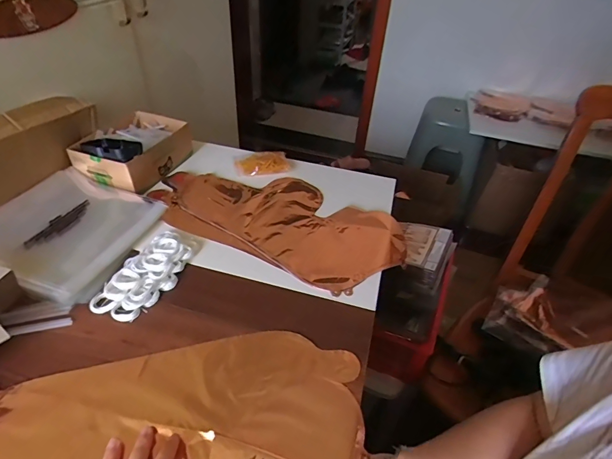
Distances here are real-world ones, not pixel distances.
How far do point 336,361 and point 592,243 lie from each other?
0.833m

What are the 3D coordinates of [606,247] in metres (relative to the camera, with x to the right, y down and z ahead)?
(0.753, 0.045, 0.903)

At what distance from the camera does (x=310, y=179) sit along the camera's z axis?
0.728 m

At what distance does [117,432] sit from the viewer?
0.353 meters

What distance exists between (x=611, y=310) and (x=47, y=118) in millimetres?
1246

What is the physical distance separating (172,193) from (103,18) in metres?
0.391

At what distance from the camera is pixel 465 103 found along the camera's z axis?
2.034 meters

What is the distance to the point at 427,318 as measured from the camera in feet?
2.846

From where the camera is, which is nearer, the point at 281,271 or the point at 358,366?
the point at 358,366

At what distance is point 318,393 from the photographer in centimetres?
39.7

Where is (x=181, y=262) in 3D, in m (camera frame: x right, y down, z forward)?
(-0.178, 0.047, 0.514)

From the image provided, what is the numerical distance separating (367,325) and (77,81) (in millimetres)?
763

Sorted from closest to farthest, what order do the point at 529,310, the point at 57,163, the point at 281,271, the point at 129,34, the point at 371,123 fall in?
1. the point at 281,271
2. the point at 57,163
3. the point at 129,34
4. the point at 529,310
5. the point at 371,123

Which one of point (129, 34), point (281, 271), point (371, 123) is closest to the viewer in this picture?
point (281, 271)

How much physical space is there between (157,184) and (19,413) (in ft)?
1.357

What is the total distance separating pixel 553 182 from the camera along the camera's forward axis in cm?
87.8

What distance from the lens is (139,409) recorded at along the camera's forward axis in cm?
36.8

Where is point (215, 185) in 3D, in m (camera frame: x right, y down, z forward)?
(-0.170, -0.082, 0.672)

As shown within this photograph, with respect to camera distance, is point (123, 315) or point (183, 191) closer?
point (123, 315)

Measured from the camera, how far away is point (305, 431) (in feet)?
1.205

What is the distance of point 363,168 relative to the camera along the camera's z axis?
2.266m

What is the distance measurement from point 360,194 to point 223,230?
0.294m

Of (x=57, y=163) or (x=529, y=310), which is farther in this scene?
(x=529, y=310)
